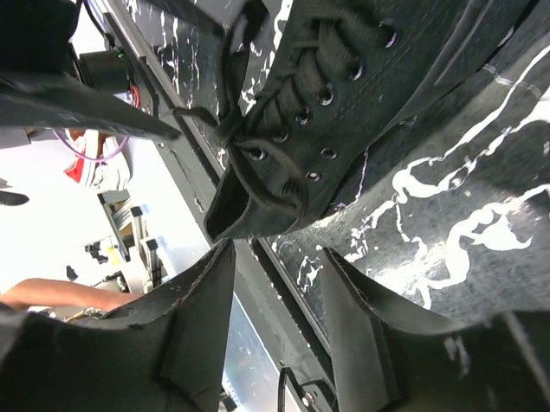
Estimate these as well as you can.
Along the camera's viewing axis, the spot at pixel column 439, row 179 is 6.5 in out.
The distance between the lens and the spot at pixel column 433, row 267 is 7.3 in.
The spot at pixel column 331, row 375 appears at a camera distance of 13.2 in.
A string stretched from the spot at pixel column 439, row 179 to the spot at pixel column 433, row 267 would measure 2.0 in.
Measured from the camera, the spot at pixel column 93, row 68 is 19.0 in away.
From the viewpoint, the spot at pixel column 60, row 227 is farther than the spot at pixel column 299, row 162 by approximately 93.5 in.
